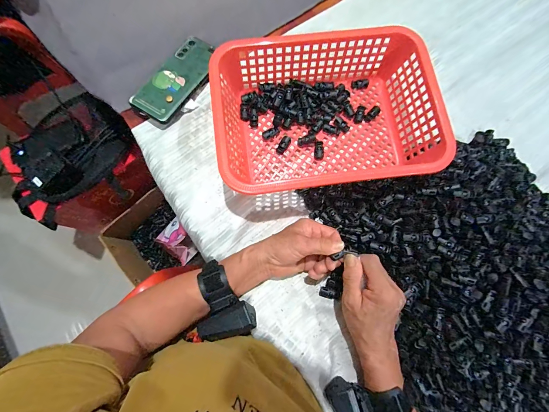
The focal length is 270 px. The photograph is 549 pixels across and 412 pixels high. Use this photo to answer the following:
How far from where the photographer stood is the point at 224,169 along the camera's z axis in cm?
32.8

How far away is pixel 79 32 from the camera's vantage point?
46.0cm

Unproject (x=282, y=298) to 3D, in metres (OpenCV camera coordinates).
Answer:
(0.011, 0.130, 0.378)

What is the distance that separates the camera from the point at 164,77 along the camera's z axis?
42.4cm

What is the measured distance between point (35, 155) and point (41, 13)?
28.0 centimetres

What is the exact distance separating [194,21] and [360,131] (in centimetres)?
33.9

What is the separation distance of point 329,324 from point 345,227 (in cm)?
13.6

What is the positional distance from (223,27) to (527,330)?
2.023 ft

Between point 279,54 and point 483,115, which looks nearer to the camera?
point 279,54

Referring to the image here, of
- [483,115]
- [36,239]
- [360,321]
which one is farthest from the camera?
[36,239]

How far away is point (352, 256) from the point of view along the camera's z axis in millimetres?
330

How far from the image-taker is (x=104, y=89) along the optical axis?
448mm

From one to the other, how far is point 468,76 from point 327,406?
1.780 ft

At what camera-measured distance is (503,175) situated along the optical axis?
382mm

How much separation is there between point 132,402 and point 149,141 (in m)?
0.345

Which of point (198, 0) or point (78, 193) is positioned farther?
point (78, 193)

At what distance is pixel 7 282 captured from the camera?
816 mm

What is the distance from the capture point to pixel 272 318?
370mm

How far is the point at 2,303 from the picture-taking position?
2.636ft

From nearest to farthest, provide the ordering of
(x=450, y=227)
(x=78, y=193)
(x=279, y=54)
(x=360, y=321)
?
1. (x=360, y=321)
2. (x=450, y=227)
3. (x=279, y=54)
4. (x=78, y=193)

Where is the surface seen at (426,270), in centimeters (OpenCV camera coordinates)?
(19.8, 8.4, 35.0)

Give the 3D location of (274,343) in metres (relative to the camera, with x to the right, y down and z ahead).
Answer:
(0.000, 0.180, 0.352)

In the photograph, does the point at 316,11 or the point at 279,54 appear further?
the point at 316,11
